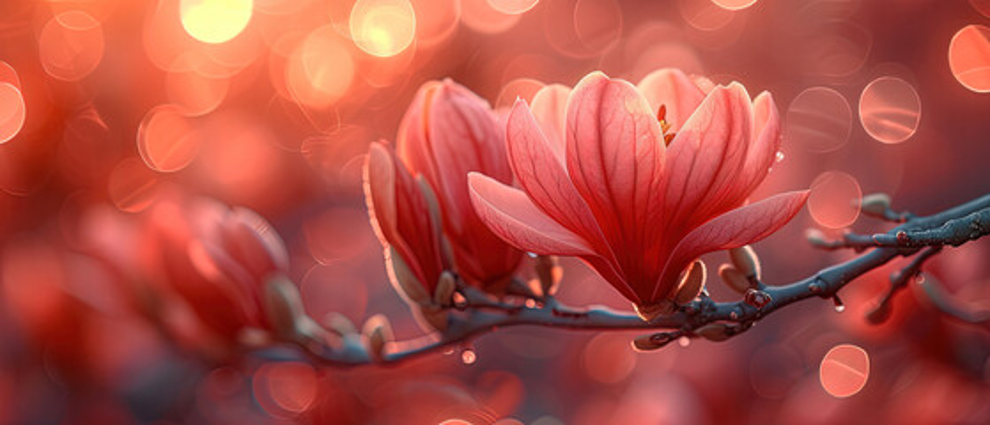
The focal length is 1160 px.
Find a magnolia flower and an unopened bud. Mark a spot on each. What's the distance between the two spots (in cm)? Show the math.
Magnolia flower: at (640, 177), depth ≈ 35.1 cm
Unopened bud: at (284, 307), depth ≈ 44.6 cm
Difference in the image plane ≈ 13.4 cm
Depth difference = 44.6 − 35.1 = 9.5 cm
Total distance = √(difference in the image plane² + depth difference²) = √(13.4² + 9.5²) = 16.4 cm
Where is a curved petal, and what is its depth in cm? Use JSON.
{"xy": [617, 162], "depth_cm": 34.8}
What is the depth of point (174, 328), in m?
0.482
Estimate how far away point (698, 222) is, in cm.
35.8
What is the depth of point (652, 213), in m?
0.357
